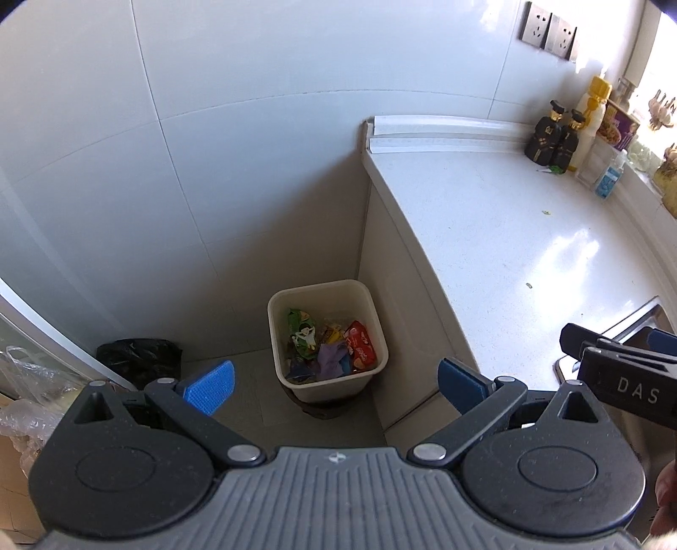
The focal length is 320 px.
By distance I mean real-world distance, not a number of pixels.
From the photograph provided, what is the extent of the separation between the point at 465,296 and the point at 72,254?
25.68 inches

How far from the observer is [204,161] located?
0.403m

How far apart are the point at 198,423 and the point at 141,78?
407mm

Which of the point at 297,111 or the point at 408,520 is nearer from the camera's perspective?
the point at 408,520

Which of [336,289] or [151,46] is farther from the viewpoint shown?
[336,289]

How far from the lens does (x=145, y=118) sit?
31.3 centimetres

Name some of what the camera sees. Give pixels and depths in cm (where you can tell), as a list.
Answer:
- green wrapper [301,332]: 64.3 cm
- cream trash bin [328,381]
- black bag [136,356]: 76.0 cm
- red wrapper [361,345]: 62.1 cm

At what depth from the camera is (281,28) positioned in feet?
0.899

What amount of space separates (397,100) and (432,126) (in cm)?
7.7

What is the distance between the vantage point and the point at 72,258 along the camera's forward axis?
43.8 centimetres

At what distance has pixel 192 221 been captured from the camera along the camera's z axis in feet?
1.596

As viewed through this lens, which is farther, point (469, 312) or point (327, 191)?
point (327, 191)

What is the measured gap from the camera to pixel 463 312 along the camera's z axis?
0.318 meters

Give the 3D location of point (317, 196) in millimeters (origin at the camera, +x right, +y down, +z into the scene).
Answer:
(-35, -156, 533)

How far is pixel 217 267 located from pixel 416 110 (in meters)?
0.473

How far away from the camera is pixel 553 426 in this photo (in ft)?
0.199

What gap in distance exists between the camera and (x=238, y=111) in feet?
1.166

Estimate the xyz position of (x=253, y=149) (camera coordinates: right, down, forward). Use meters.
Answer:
(-0.121, -0.199, 0.414)
